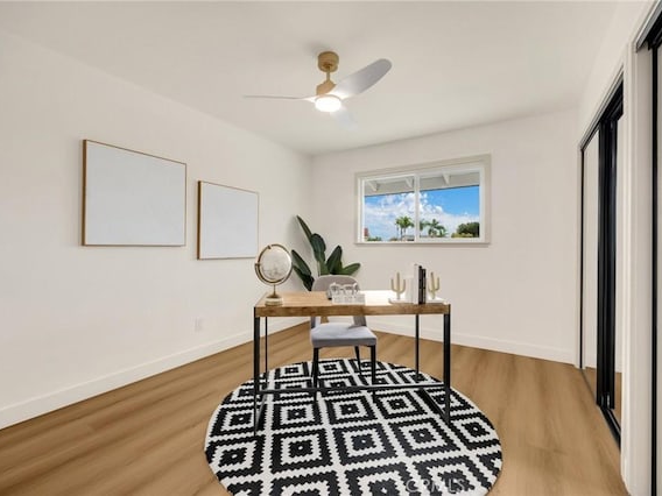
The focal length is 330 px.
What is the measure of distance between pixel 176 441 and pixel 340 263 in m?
2.95

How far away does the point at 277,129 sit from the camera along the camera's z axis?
383 cm

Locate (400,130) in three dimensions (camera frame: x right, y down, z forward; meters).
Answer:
(0.81, -1.37, 3.82)

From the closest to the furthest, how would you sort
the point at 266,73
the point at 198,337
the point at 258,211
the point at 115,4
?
1. the point at 115,4
2. the point at 266,73
3. the point at 198,337
4. the point at 258,211

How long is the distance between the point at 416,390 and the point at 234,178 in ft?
9.34

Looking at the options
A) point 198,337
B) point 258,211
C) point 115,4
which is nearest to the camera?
point 115,4

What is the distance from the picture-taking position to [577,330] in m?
3.08

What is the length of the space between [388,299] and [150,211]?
2164 mm

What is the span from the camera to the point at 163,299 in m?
3.01

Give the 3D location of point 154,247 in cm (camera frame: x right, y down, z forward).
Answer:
(-158, -1, 291)

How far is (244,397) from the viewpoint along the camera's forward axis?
2.44 m

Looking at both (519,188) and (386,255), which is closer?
(519,188)

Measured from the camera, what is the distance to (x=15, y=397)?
2100mm

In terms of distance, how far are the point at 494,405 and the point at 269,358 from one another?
2057 mm

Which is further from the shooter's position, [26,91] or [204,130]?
[204,130]

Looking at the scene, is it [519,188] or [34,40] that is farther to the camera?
[519,188]

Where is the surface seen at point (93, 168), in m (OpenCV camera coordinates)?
(-1.78, -0.60, 2.45)

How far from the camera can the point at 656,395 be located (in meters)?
1.41

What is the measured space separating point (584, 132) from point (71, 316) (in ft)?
14.1

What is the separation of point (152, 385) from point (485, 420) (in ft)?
8.32

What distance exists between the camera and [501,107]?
3190mm

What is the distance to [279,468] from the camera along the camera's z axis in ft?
5.46

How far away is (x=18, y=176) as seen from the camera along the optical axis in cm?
211
